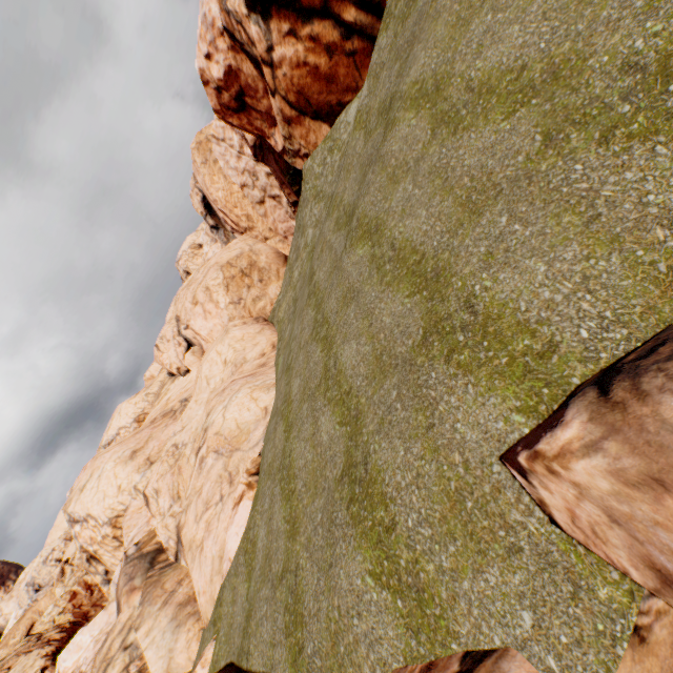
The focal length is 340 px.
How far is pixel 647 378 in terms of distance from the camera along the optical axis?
2408mm

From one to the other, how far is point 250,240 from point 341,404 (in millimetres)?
35397

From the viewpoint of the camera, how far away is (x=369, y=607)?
4.54 meters

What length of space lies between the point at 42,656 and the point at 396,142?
52.5 m

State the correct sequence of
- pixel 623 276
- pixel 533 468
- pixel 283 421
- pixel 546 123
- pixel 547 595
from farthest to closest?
1. pixel 283 421
2. pixel 546 123
3. pixel 623 276
4. pixel 547 595
5. pixel 533 468

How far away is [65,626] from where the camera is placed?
38.1 metres

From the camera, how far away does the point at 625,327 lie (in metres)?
3.17

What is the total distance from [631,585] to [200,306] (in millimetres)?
36947

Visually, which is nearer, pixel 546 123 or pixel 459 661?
pixel 459 661

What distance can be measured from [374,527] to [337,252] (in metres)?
8.90

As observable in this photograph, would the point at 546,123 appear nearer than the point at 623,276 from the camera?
No

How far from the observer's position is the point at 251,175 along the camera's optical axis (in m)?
60.6

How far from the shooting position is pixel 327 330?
9867mm

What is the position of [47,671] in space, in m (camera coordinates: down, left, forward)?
(30.92, 26.65, 31.06)

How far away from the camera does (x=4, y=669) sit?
108 feet

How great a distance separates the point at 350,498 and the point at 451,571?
2.20 meters

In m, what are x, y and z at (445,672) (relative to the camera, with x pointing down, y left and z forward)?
(3.51, -1.14, 3.52)

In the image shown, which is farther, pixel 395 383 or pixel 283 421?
pixel 283 421

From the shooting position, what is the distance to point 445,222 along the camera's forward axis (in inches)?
231

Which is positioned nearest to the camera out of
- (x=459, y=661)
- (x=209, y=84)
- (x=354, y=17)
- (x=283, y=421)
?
(x=459, y=661)

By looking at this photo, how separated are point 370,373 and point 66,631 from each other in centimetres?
5314

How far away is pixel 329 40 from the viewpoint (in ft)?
59.6

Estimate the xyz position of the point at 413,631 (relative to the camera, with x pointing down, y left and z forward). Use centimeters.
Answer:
(353, -92, 402)
